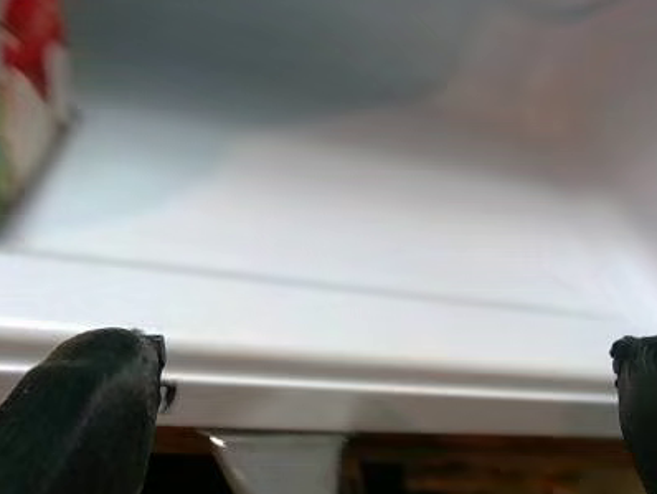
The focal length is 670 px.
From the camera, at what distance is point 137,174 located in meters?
0.22

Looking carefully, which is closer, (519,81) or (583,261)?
(583,261)

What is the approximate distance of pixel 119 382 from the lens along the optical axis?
0.08 metres

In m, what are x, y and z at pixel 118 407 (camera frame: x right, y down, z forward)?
(-0.025, 0.019, 0.080)

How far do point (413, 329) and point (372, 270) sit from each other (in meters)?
0.03

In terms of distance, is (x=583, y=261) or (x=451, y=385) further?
(x=583, y=261)

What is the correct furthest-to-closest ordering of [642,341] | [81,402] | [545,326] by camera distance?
[545,326] > [642,341] > [81,402]

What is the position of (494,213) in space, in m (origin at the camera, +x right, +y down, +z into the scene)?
(0.068, -0.013, 0.272)

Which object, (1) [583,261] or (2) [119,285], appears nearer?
(2) [119,285]

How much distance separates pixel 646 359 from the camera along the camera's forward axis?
3.55 inches

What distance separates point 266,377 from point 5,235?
0.260 feet

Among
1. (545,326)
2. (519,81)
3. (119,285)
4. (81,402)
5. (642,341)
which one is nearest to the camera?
(81,402)

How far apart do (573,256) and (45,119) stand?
198mm

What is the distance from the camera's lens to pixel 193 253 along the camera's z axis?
199 mm

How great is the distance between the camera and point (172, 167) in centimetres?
22.9

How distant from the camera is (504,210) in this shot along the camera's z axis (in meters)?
0.28

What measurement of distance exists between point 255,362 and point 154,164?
0.279ft

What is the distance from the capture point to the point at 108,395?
77mm

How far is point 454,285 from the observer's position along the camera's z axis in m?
0.23

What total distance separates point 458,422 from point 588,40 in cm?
21.6

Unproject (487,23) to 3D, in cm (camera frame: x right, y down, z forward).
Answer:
(8.1, -11.3, 34.4)

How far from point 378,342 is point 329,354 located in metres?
0.02

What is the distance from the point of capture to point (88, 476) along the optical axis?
6.9 cm
